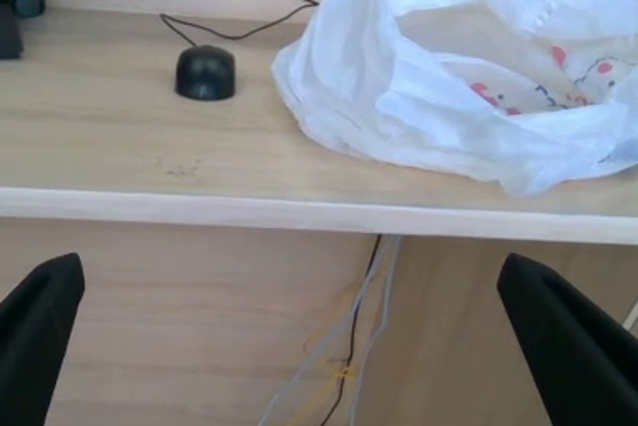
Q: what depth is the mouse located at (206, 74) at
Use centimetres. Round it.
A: 43
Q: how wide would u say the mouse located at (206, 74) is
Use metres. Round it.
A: 0.05
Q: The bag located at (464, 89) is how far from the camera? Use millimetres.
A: 284
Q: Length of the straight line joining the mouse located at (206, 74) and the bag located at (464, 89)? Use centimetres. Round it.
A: 22
